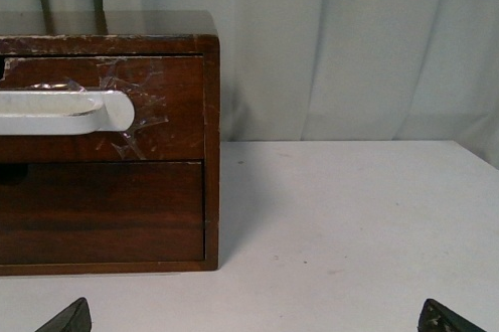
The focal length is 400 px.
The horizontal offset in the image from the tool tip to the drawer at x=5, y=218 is 19.4 centimeters to the left.
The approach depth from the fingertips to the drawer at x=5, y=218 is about 22.9 centimeters.
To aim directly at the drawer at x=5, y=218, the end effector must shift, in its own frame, down.
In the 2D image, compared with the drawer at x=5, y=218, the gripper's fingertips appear lower.
